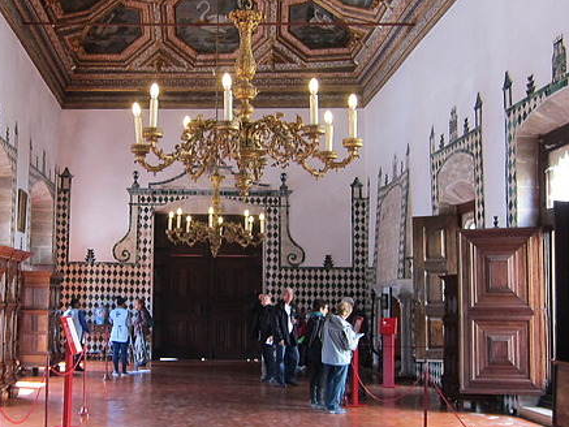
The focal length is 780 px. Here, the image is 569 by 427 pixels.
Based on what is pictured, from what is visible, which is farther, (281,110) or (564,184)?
(281,110)

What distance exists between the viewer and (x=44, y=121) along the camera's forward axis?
607 inches

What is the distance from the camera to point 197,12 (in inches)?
613

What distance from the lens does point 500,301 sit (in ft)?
30.4

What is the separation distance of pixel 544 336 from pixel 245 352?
9.24 metres

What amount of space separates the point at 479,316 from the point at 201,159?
3.93 metres

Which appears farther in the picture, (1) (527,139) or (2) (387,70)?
(2) (387,70)

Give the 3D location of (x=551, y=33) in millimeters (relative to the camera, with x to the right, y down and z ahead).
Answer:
(2833, -1927, 8799)

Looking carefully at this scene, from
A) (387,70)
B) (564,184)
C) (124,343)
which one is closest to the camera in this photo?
(564,184)

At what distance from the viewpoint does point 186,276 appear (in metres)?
17.6

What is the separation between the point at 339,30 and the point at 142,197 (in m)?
5.55

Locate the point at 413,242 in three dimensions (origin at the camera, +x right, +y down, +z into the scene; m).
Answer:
(1.95, 0.45, 12.23)

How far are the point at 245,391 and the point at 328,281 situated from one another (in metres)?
6.06

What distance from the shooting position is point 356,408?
33.2ft

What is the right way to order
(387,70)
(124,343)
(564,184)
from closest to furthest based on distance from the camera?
(564,184), (124,343), (387,70)

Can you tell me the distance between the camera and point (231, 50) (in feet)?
56.0

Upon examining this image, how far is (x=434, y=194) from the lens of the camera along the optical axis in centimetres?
1277

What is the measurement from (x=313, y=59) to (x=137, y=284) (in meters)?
6.28

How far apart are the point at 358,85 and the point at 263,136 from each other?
967 cm

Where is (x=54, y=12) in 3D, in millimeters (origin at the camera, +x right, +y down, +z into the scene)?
(-4129, -3616, 13756)

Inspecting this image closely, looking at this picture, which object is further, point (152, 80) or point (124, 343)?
point (152, 80)

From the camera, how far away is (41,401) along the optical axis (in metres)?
9.82

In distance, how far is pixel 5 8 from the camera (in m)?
12.0
